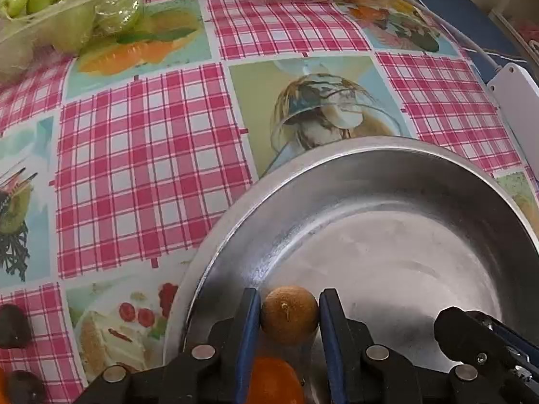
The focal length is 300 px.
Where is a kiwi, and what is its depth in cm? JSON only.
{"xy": [290, 308], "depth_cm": 11.0}
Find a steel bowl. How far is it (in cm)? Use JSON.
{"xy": [397, 223], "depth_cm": 16.1}
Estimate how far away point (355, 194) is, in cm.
15.3
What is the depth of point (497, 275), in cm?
15.8
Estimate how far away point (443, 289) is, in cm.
15.6
